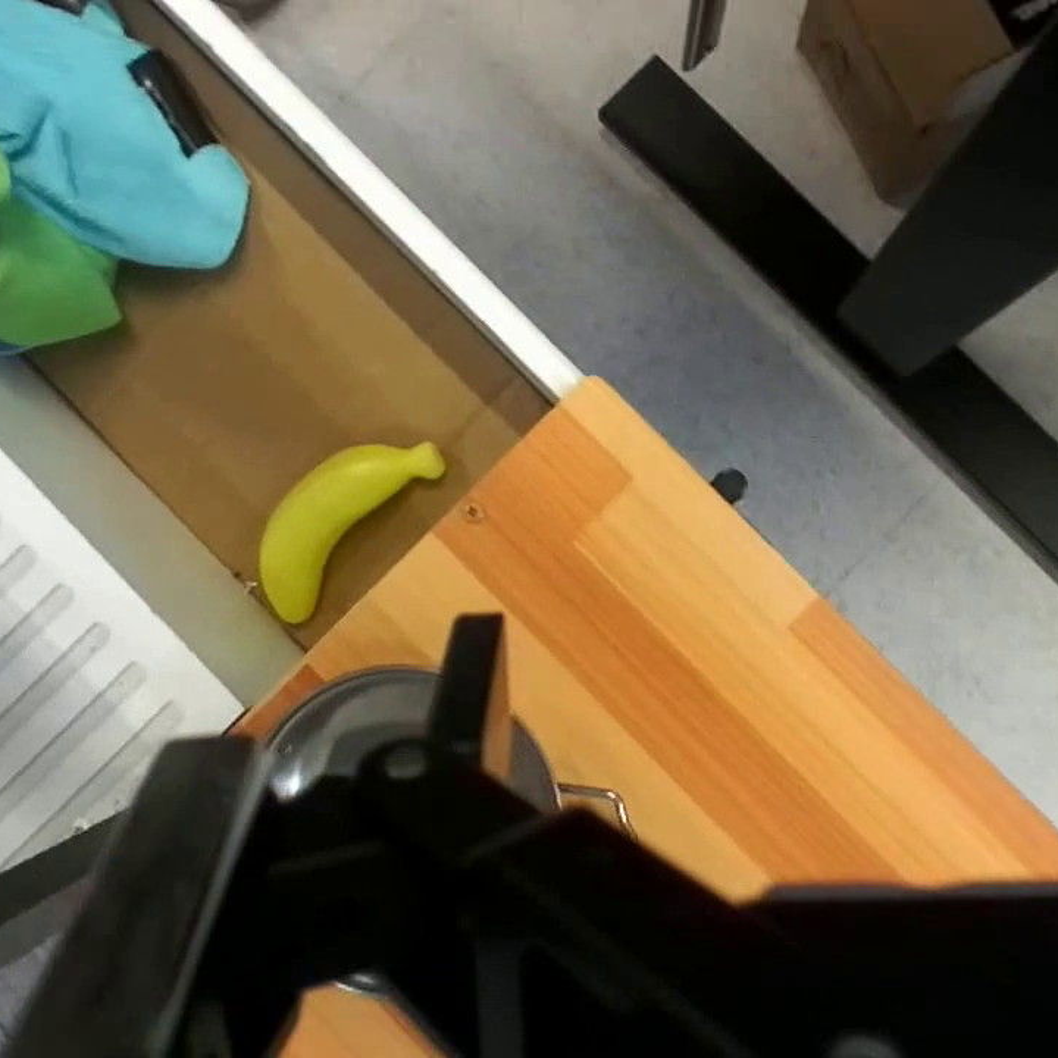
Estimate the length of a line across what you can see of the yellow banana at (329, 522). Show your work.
Real size: about 8.4 cm
Endpoints: (262, 594), (401, 446)
Size in pixels = sqrt((401 - 262)^2 + (594 - 446)^2) = 203 px
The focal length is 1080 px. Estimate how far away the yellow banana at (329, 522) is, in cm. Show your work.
Distance = focal length * real size / size in pixels = 1080 * 8.4 / 203 = 44.7 cm
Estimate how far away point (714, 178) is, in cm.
100.6
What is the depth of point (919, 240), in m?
0.646
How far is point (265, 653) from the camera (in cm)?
42.3
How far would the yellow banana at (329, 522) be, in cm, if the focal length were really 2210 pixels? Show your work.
Distance = focal length * real size / size in pixels = 2210 * 8.4 / 203 = 91.4 cm
